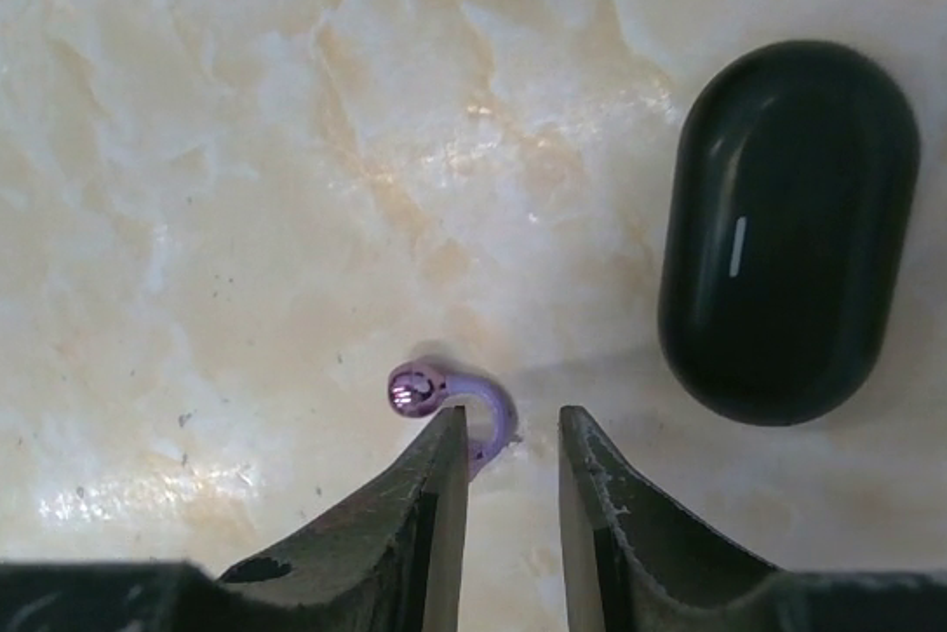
**What depth would a depth sensor at the camera report for the black oval pod located at <796, 159>? Roughly is fine. Don't use digits.**
Five inches

**The black oval pod located at <796, 159> right of the gripper? (Y/N)**
Y

